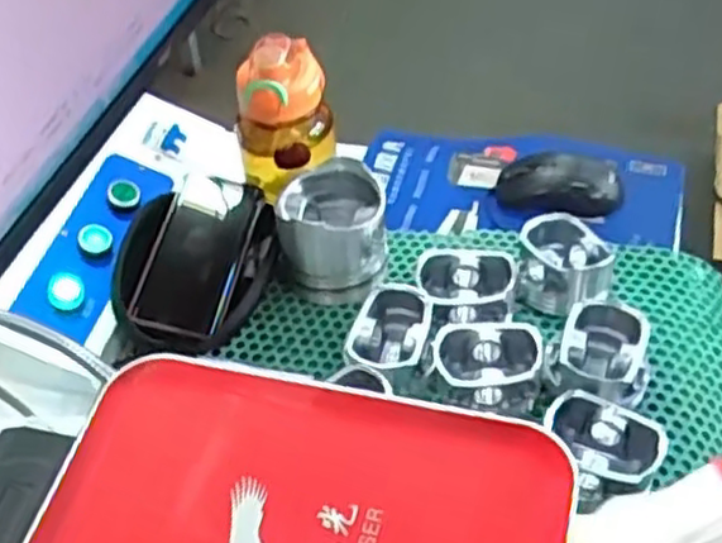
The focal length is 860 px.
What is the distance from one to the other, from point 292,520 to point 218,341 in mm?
511

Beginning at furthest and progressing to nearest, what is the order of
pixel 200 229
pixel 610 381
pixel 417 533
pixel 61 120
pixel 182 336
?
pixel 200 229 > pixel 182 336 > pixel 610 381 > pixel 61 120 > pixel 417 533

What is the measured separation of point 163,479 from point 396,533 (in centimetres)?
5.7

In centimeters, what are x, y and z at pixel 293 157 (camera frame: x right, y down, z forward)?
(-5.7, -9.6, 73.4)

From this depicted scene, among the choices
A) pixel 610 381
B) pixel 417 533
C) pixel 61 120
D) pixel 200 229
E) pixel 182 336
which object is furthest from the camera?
pixel 200 229

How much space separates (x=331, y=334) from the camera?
2.276 ft

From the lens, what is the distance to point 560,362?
625 millimetres

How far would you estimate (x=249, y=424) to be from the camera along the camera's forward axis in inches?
8.15

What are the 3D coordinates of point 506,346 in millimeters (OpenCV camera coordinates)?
(107, 55, 635)

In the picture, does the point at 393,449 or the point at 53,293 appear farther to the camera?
the point at 53,293

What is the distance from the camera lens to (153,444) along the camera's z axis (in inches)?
8.08

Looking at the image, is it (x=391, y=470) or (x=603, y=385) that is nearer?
(x=391, y=470)

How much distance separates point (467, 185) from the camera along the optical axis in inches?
32.73

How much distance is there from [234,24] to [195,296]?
1.326 meters

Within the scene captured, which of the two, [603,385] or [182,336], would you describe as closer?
[603,385]

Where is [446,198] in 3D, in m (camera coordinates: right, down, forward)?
(0.081, -0.069, 0.822)

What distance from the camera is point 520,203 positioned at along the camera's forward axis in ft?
2.601

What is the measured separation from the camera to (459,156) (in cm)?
84.9

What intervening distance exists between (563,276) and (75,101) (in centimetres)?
37.6

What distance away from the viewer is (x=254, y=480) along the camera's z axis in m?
0.198

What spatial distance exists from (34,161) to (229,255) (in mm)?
308

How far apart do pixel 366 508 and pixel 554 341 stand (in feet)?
1.596

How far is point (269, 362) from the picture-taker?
68.4cm
